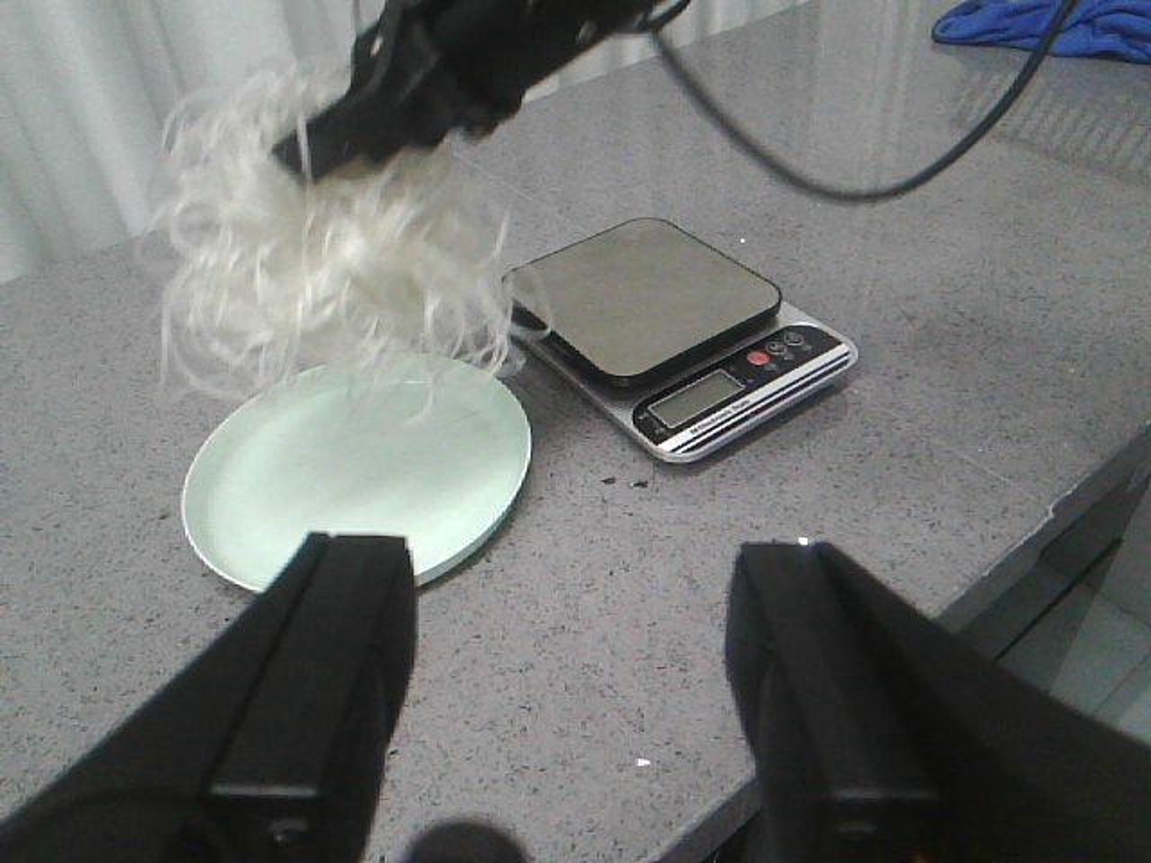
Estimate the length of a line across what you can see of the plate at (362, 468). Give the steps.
Actual size: about 18.3 cm
Edge pixels: (184, 480), (529, 465)
Apparent size = sqrt((529 - 184)^2 + (480 - 465)^2) = 345 px
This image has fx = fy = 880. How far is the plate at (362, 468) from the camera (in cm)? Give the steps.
Depth = focal length * actual size / apparent size = 880 * 18.3 / 345 = 46.7 cm
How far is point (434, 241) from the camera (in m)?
0.37
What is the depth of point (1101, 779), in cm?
6.6
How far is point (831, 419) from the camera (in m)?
0.50
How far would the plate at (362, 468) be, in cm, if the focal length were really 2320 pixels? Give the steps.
Depth = focal length * actual size / apparent size = 2320 * 18.3 / 345 = 123.1 cm
